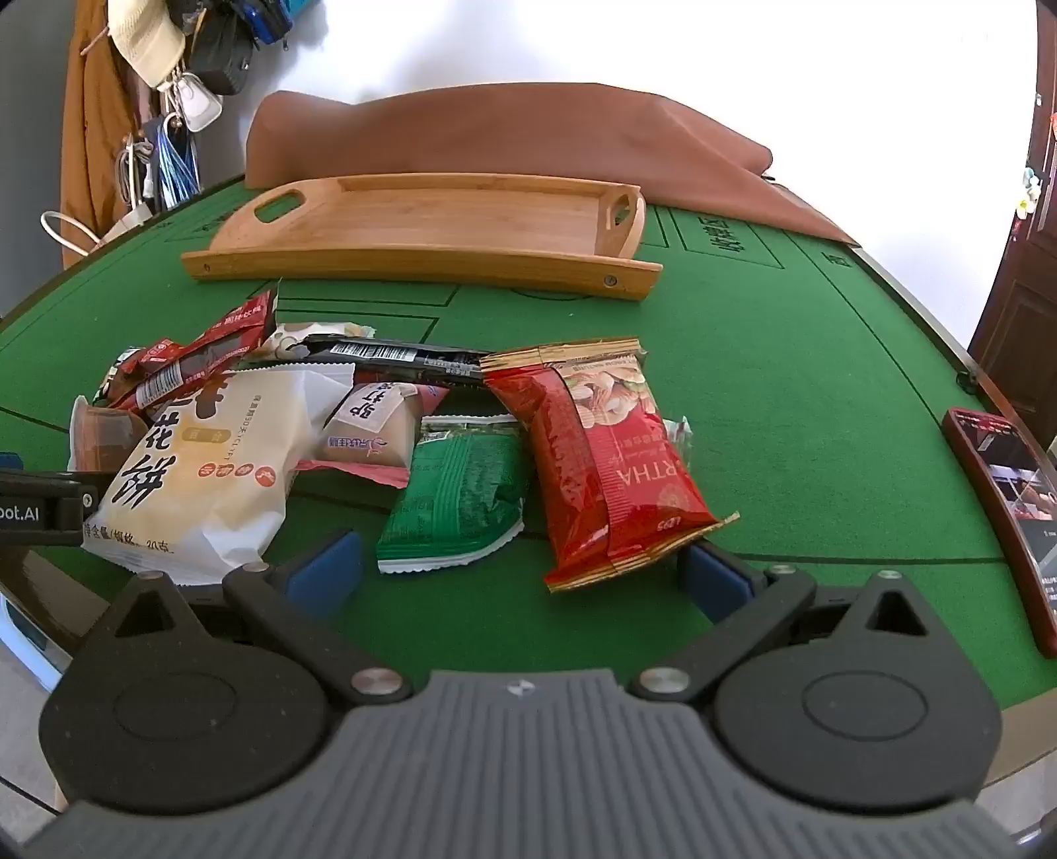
Query: How much jaw opening does the green packet located at x=460, y=505 require? [cm] Number only.
Result: 4.0
Query: nearer the camera? the red packet located at x=621, y=499 or the wooden tray
Result: red packet
Query: Between the brown cloth bag located at x=600, y=132 and the green packet located at x=460, y=505, what's closest to the camera?
Result: green packet
